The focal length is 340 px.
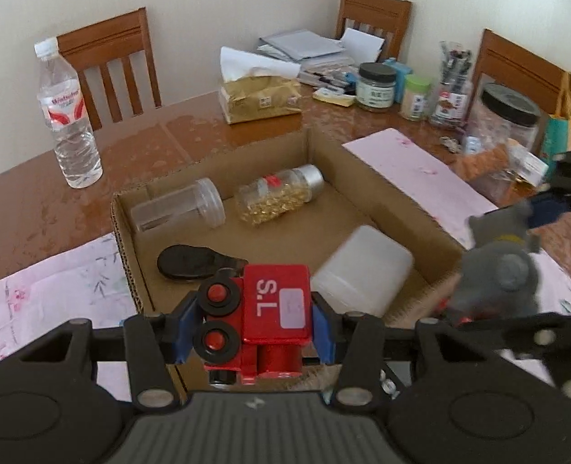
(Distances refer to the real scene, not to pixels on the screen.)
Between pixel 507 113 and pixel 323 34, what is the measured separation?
135.4cm

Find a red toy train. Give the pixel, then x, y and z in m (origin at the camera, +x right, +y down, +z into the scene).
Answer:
[268, 313], at (-0.007, 0.033, 0.133)

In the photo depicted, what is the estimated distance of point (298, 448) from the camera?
4.8 cm

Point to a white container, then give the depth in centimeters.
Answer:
(363,273), 26.5 centimeters

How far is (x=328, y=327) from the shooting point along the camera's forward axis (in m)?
0.11

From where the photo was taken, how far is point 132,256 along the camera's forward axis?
0.28 m

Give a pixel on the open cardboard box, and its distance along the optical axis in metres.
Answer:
(372,182), 0.337 metres

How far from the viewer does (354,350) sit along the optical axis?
3.22 inches

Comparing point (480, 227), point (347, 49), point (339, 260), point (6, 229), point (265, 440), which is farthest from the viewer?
point (347, 49)

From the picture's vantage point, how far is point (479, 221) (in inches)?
6.58

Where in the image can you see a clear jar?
(177, 211)

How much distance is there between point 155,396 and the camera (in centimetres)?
6.0

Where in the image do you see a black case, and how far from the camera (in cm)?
(195, 261), 30.6 cm

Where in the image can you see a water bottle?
[66, 109]

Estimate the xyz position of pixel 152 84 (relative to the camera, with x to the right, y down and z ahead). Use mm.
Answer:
(-466, -521, 1047)

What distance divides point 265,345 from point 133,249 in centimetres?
21.5

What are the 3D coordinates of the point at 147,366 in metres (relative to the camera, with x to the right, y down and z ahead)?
(-0.032, 0.032, 0.070)

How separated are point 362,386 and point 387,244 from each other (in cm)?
23.2

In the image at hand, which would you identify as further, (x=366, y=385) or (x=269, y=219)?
(x=269, y=219)

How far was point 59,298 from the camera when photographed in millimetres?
291

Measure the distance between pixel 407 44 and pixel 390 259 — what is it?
1244mm

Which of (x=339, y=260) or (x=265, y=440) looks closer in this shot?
(x=265, y=440)

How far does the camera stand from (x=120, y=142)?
1.662 ft
